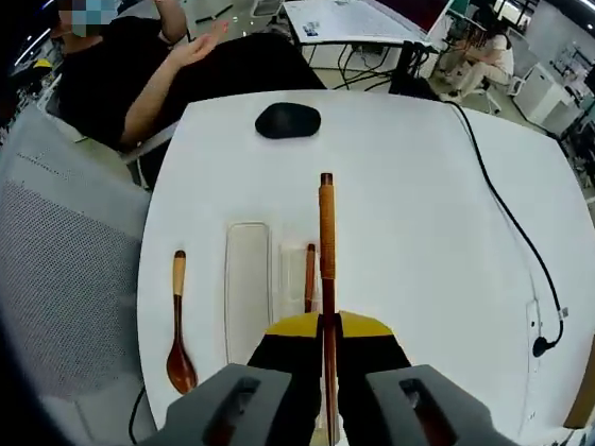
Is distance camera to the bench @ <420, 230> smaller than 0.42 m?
yes

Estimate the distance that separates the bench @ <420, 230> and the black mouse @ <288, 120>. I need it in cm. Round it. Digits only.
24

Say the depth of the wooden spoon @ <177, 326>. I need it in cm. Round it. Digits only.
22

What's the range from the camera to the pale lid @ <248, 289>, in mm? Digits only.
239

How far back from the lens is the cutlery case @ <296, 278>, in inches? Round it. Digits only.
10

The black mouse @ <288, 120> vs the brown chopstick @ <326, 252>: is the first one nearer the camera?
no

